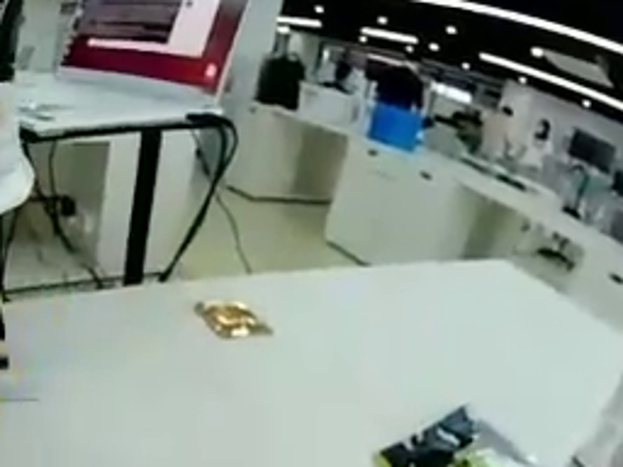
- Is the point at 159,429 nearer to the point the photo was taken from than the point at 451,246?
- Yep
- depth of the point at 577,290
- Approx. 7.3 feet
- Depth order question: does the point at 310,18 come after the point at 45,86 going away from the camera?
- Yep
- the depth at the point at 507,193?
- Approx. 10.3 feet
